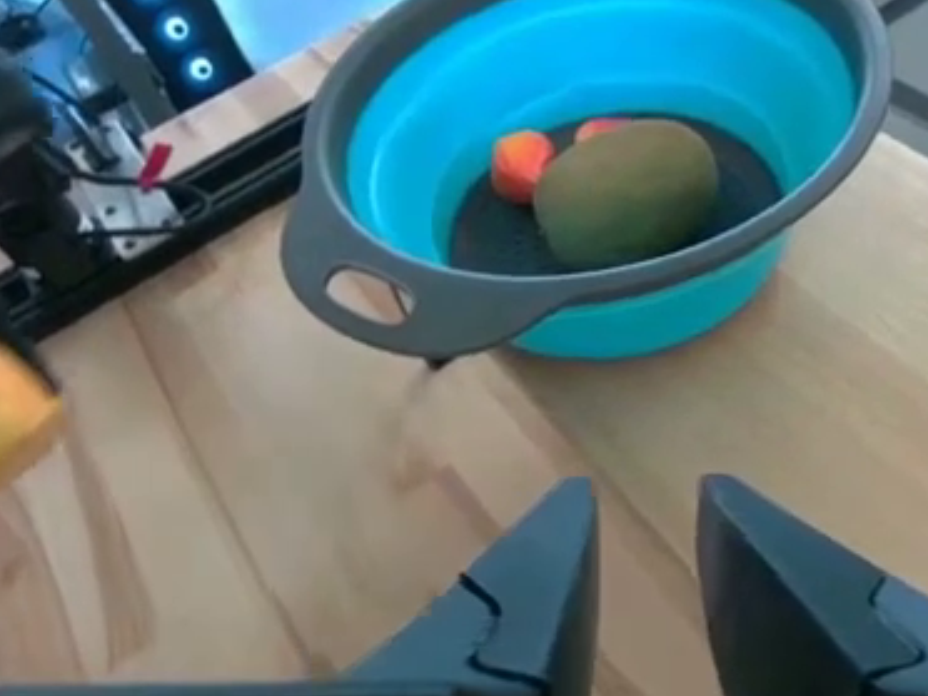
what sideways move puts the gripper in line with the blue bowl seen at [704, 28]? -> 3.8cm right
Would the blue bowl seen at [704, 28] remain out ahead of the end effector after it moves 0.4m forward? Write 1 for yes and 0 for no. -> 0
